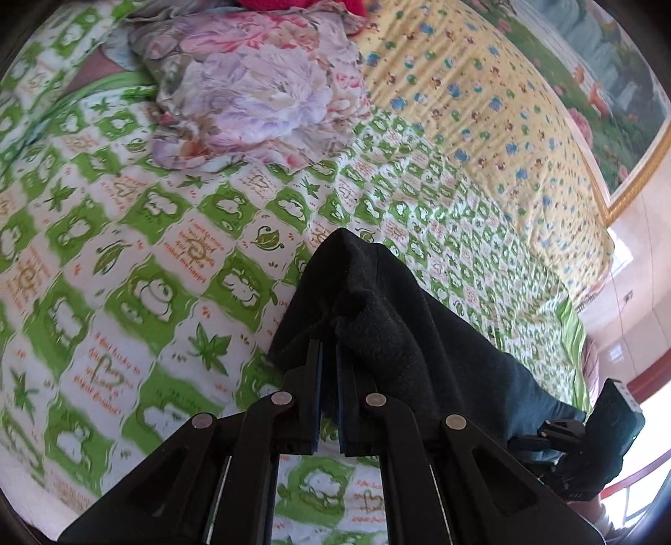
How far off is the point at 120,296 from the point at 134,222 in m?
0.052

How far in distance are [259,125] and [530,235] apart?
0.774 meters

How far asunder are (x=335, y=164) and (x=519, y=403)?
0.387 metres

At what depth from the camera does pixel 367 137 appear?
0.441 metres

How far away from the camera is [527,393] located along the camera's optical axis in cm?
25.1

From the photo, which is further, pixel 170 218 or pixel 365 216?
pixel 365 216

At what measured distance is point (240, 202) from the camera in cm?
18.7

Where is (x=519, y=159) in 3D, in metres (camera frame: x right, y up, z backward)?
(0.476, 0.306, -0.464)

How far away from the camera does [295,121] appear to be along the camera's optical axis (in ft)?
0.921

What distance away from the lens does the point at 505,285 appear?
48.8cm

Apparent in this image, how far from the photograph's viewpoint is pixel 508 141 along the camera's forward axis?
1.457ft

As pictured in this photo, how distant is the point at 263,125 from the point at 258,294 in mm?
182

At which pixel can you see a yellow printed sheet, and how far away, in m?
(482, 105), 0.406 m

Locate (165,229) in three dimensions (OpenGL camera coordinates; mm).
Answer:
(-104, 33, -137)

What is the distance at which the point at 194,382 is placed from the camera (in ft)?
0.357

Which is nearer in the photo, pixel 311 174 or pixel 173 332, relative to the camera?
pixel 173 332

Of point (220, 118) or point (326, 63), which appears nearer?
point (220, 118)

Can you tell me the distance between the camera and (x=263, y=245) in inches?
7.13

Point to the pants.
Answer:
(399, 318)

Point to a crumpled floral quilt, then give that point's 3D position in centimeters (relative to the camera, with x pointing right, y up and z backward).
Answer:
[260, 97], at (-7.1, 18.9, -20.9)
